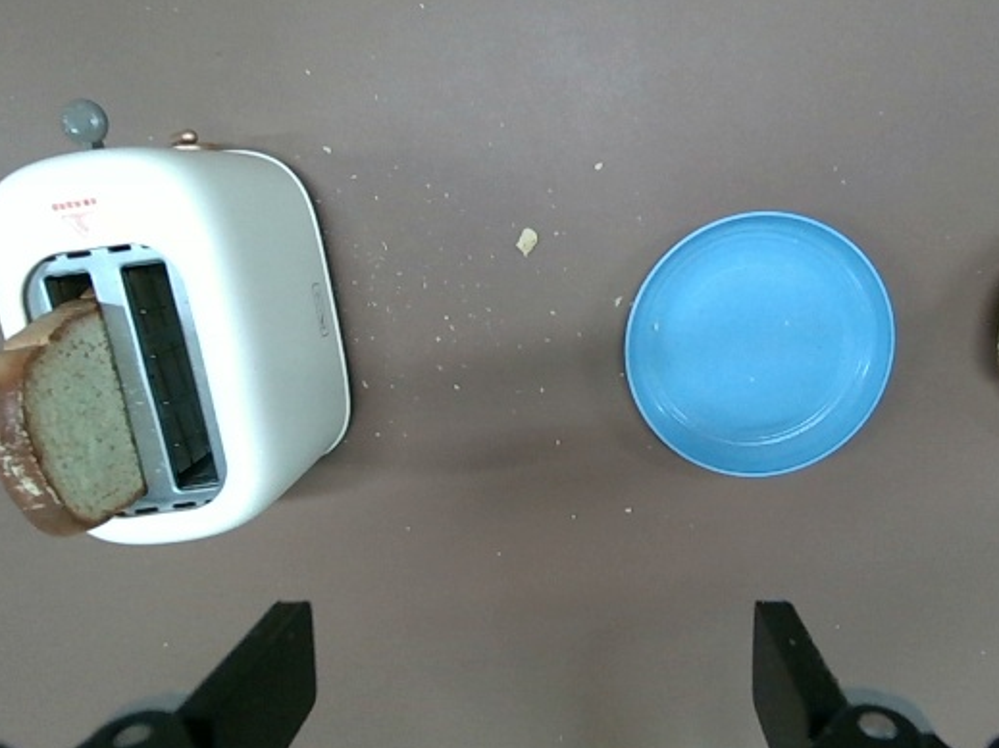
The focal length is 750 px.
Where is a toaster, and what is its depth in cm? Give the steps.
Position in the image: (189, 239)
Edges: (131, 148), (213, 533)
Size in the image = sqrt((213 - 131)**2 + (533 - 148)**2) = 394 px
True size ~ 21.6 cm
Depth = focal length * true size / size in the image = 750 * 21.6 / 394 = 41.1 cm
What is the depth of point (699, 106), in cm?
53.5
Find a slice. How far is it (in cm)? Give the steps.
Position in the image: (52, 414)
Edges: (30, 325), (82, 528)
Size in the image = sqrt((82 - 30)**2 + (528 - 325)**2) = 210 px
True size ~ 10.3 cm
Depth = focal length * true size / size in the image = 750 * 10.3 / 210 = 36.8 cm
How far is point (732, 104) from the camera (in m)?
0.535
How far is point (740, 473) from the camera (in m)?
0.567
